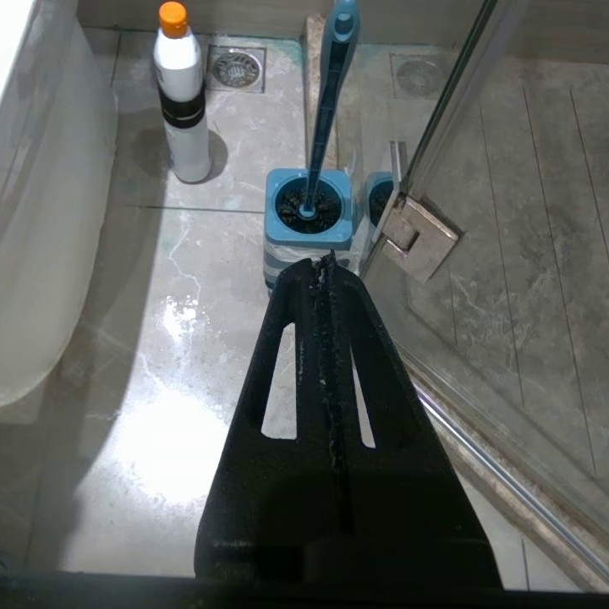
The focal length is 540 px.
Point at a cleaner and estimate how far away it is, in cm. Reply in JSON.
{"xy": [177, 53], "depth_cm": 64.5}
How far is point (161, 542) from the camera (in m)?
0.641
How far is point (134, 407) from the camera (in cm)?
70.4
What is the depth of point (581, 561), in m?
0.601
